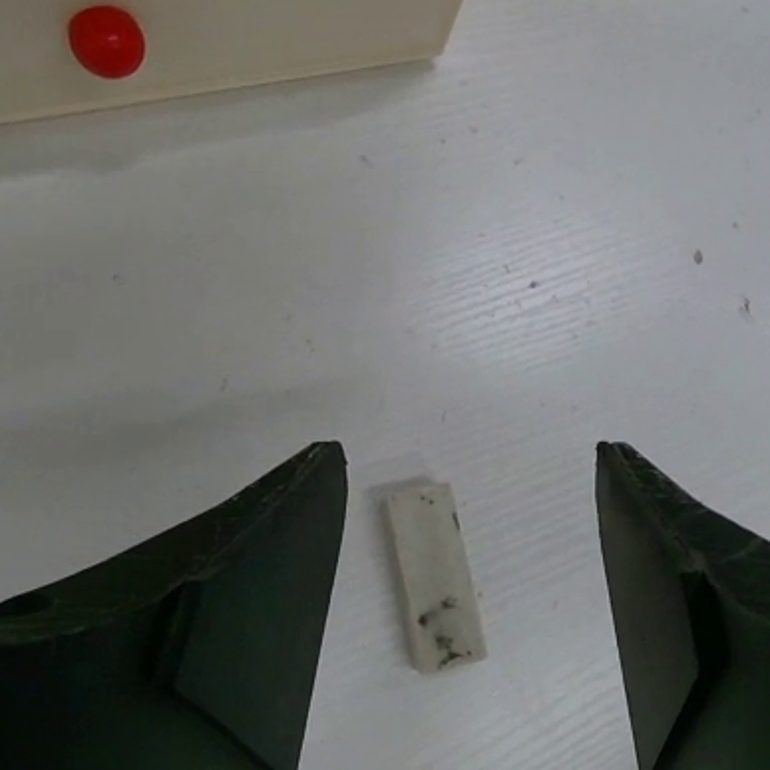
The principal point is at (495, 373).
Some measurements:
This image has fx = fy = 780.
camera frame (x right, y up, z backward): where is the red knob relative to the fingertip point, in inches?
[-3.9, 4.2, -2.3]
